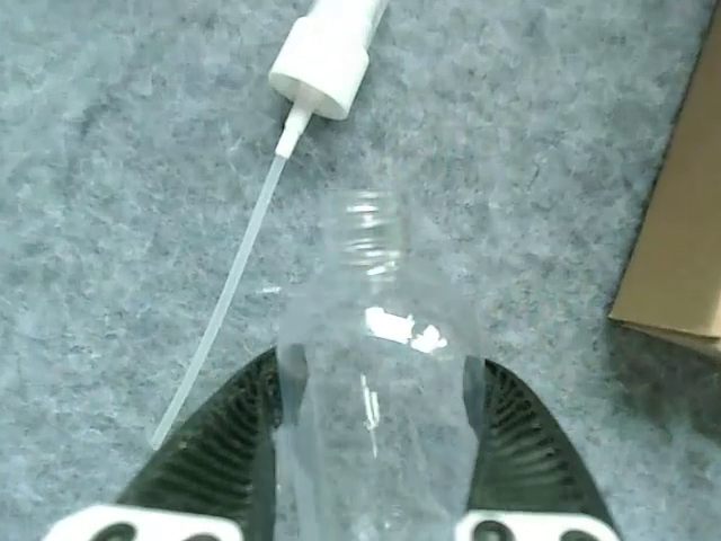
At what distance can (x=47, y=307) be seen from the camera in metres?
0.142

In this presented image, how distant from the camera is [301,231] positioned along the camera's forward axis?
148mm

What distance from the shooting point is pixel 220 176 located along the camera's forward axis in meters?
0.146

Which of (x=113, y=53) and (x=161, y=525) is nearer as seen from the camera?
(x=161, y=525)

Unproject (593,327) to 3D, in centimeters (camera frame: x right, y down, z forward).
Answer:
(6.8, 1.7, 15.7)

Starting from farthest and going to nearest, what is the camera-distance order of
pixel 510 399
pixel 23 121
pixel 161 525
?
pixel 23 121, pixel 510 399, pixel 161 525

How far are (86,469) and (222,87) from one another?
0.115m

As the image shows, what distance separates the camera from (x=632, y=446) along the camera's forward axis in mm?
159

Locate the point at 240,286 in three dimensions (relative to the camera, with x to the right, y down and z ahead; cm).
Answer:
(-3.9, 0.4, 14.7)

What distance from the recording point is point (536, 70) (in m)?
0.154

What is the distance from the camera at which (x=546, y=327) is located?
15.5 cm

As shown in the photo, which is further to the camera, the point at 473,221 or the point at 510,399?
the point at 473,221

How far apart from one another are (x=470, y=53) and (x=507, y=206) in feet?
0.154

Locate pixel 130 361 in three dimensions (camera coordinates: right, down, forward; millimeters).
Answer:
(-69, 25, 144)

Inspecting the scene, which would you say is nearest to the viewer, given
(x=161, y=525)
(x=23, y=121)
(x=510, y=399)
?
(x=161, y=525)

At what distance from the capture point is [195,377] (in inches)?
5.76

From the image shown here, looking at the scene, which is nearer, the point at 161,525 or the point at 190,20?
the point at 161,525

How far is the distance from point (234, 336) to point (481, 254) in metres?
0.077

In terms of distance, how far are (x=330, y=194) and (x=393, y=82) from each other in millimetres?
38

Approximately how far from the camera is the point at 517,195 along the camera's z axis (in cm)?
15.4

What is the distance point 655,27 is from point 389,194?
9.8 cm

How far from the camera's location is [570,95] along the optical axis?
0.155 meters

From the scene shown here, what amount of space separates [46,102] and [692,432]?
0.216 metres
